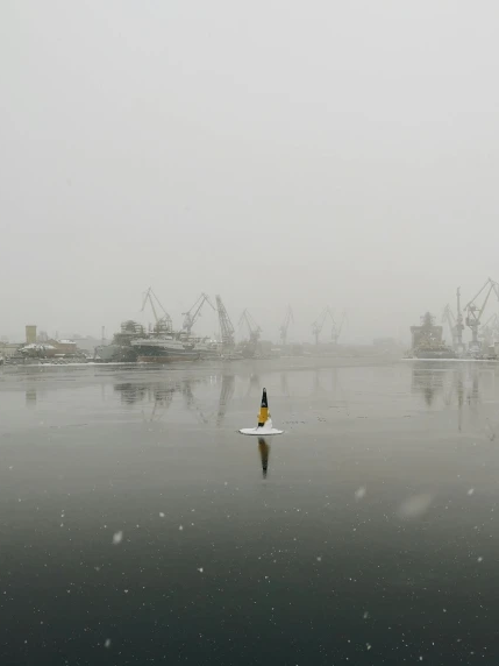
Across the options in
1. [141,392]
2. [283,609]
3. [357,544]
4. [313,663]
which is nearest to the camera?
[313,663]

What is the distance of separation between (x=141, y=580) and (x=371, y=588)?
7.96ft

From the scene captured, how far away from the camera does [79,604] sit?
574 cm

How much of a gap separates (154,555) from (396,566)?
280cm

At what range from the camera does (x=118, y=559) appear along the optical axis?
269 inches

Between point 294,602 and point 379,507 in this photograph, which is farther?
point 379,507

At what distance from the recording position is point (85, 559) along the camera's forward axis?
6870 millimetres

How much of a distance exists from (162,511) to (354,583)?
365 cm

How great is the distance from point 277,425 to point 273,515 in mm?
10113

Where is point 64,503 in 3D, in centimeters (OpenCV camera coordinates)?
(-294, 271, 934)

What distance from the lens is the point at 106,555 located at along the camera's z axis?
6978 millimetres

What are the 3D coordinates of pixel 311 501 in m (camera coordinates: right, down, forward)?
(1.00, 2.68, 9.16)

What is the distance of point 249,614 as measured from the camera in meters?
5.42

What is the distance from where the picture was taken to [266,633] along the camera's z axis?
5.05 meters

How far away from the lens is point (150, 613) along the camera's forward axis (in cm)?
550

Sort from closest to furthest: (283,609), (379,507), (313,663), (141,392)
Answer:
1. (313,663)
2. (283,609)
3. (379,507)
4. (141,392)

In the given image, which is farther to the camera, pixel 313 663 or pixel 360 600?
pixel 360 600

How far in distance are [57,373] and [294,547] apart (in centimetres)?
6582

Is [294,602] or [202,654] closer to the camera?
[202,654]

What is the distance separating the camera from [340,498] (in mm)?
9237

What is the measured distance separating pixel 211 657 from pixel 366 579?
2.04m

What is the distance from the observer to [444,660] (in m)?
4.59

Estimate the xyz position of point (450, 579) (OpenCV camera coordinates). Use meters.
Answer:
(2.13, 2.60, 6.03)
